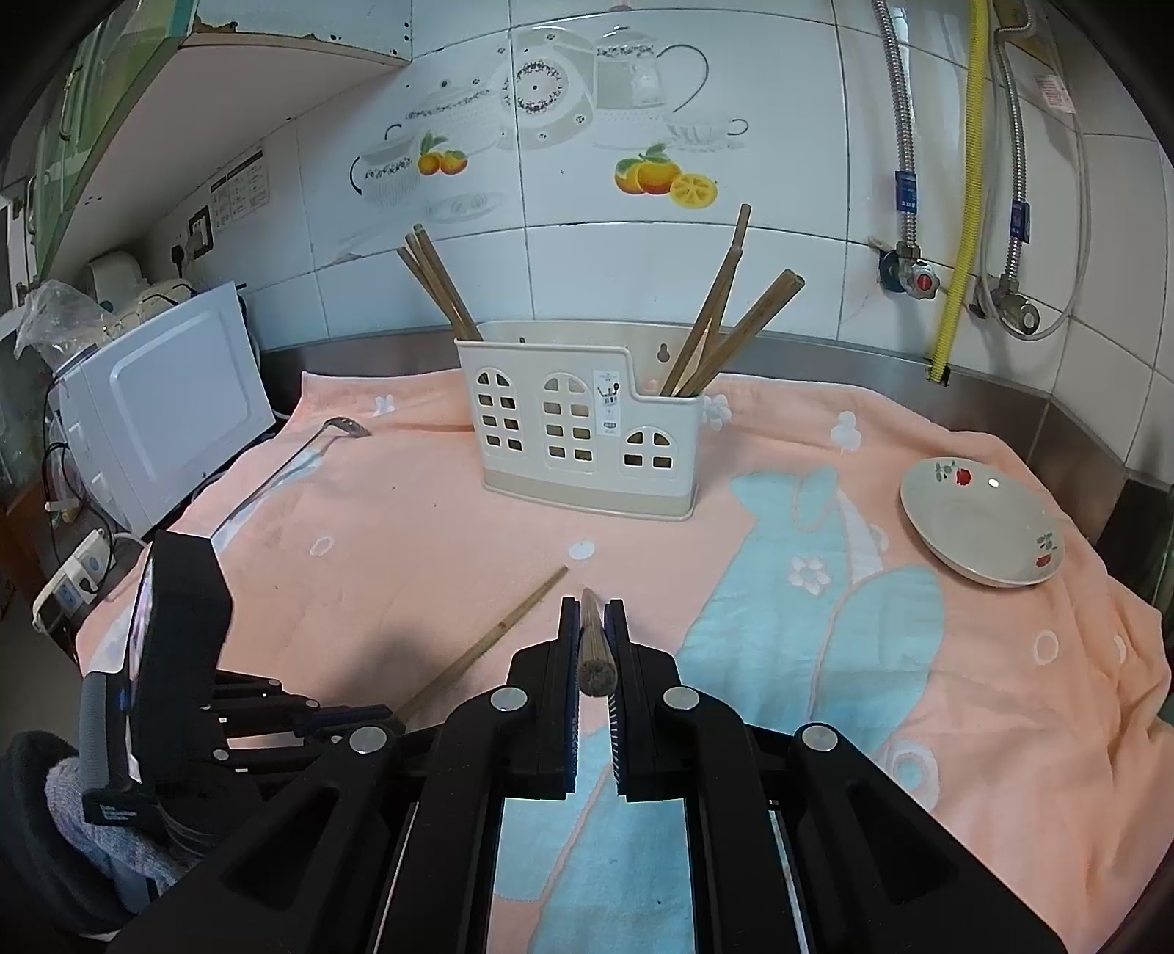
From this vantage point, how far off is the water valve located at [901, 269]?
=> 12 inches
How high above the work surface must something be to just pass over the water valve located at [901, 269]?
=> 9 inches
